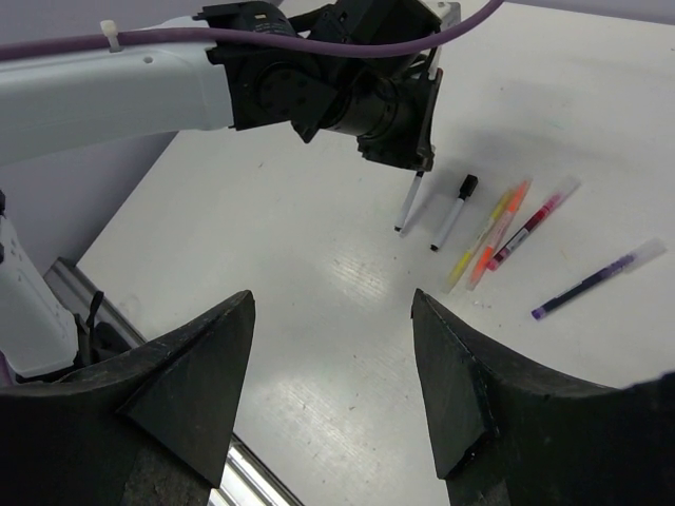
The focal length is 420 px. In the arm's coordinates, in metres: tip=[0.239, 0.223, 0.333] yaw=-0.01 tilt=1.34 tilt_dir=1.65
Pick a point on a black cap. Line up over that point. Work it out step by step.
Black cap: at (469, 183)
Going straight down, the gripper lands at: (458, 396)
Offset right in the picture ≈ 0.042 m
Offset up in the picture ≈ 0.239 m
Picture right, in the arm's axes = (cos(yaw), sin(yaw)) = (cos(-0.01), sin(-0.01)) = (1.000, -0.010)
Picture up, in the arm's axes = (-sin(yaw), cos(yaw)) = (0.010, 1.000)
Move = offset right × picture right + offset up × picture up = 0.042 × (1.000, -0.010) + 0.239 × (0.010, 1.000) = (0.044, 0.239) m
Target = tip + move = (0.239, 0.223) + (0.044, 0.239) = (0.283, 0.462) m
Distance to move = √(0.044² + 0.239²) = 0.243 m
Lined up before moving (within 0.02 m)? 0.243 ≥ 0.02, so no
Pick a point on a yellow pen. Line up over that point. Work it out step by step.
Yellow pen: at (500, 208)
Going straight down, the gripper lands at: (458, 396)
Offset right in the picture ≈ 0.071 m
Offset up in the picture ≈ 0.205 m
Picture right, in the arm's axes = (cos(yaw), sin(yaw)) = (cos(-0.01), sin(-0.01)) = (1.000, -0.010)
Picture up, in the arm's axes = (-sin(yaw), cos(yaw)) = (0.010, 1.000)
Move = offset right × picture right + offset up × picture up = 0.071 × (1.000, -0.010) + 0.205 × (0.010, 1.000) = (0.073, 0.204) m
Target = tip + move = (0.239, 0.223) + (0.073, 0.204) = (0.312, 0.427) m
Distance to move = √(0.073² + 0.204²) = 0.217 m
Lined up before moving (within 0.02 m)? 0.217 ≥ 0.02, so no
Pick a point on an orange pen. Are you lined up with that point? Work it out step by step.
Orange pen: at (521, 192)
Going straight down, the gripper lands at: (458, 396)
Offset right in the picture ≈ 0.097 m
Offset up in the picture ≈ 0.219 m
Picture right, in the arm's axes = (cos(yaw), sin(yaw)) = (cos(-0.01), sin(-0.01)) = (1.000, -0.010)
Picture up, in the arm's axes = (-sin(yaw), cos(yaw)) = (0.010, 1.000)
Move = offset right × picture right + offset up × picture up = 0.097 × (1.000, -0.010) + 0.219 × (0.010, 1.000) = (0.099, 0.218) m
Target = tip + move = (0.239, 0.223) + (0.099, 0.218) = (0.338, 0.441) m
Distance to move = √(0.099² + 0.218²) = 0.239 m
Lined up (within 0.02 m)? 0.239 ≥ 0.02, so no
